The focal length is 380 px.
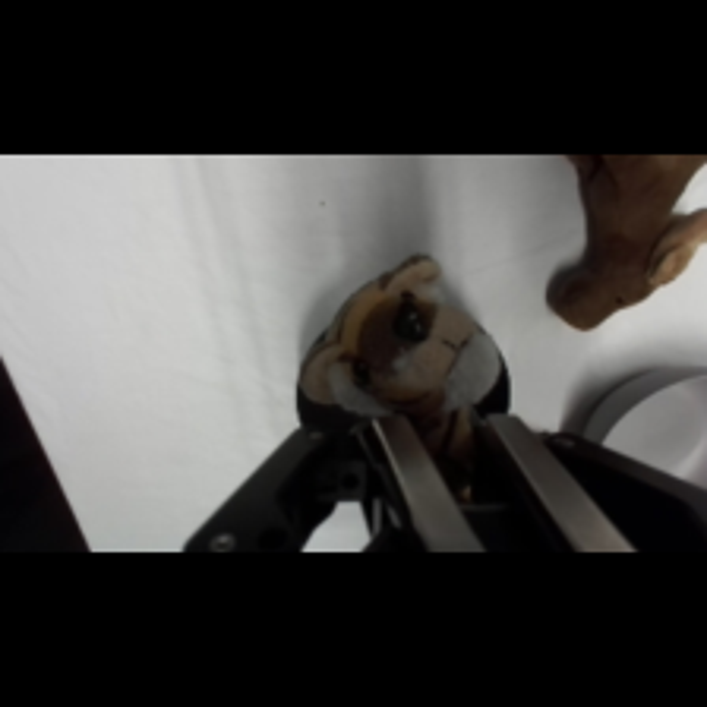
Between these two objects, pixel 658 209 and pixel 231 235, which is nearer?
pixel 658 209

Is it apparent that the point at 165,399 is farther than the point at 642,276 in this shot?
Yes

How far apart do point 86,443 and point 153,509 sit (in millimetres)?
104

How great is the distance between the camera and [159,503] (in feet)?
1.432

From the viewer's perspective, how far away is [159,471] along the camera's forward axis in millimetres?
422

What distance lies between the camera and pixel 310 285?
0.347 meters

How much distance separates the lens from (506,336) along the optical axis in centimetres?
35.2

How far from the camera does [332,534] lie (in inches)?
17.12

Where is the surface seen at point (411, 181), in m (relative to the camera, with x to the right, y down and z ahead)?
(0.047, -0.147, 0.315)

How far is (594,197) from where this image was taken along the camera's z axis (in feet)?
0.966

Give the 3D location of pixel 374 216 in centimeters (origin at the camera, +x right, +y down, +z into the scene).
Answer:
(1.6, -12.2, 32.6)

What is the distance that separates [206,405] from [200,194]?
0.202 metres

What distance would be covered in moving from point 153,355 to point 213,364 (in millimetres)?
60

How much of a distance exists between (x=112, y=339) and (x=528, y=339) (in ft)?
1.308

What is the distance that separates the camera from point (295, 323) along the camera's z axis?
0.359 m

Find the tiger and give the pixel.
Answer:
(402,339)

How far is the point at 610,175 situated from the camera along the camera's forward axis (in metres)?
0.275
